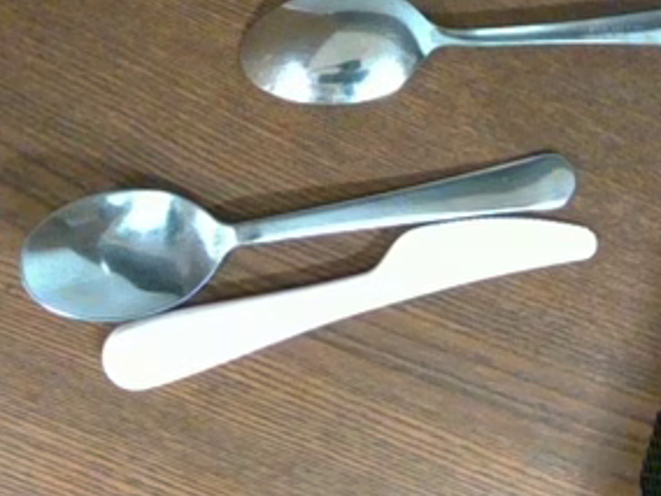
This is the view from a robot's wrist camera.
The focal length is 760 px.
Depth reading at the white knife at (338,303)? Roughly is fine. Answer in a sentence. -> The camera is separated from the white knife at (338,303) by 26cm.
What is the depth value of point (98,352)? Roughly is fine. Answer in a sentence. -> The distance from the camera to point (98,352) is 25cm.
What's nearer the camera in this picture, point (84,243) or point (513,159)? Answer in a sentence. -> Between point (513,159) and point (84,243), the nearer to the camera turns out to be point (84,243).
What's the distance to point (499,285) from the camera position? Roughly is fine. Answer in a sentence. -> From the lens, point (499,285) is about 27cm away.
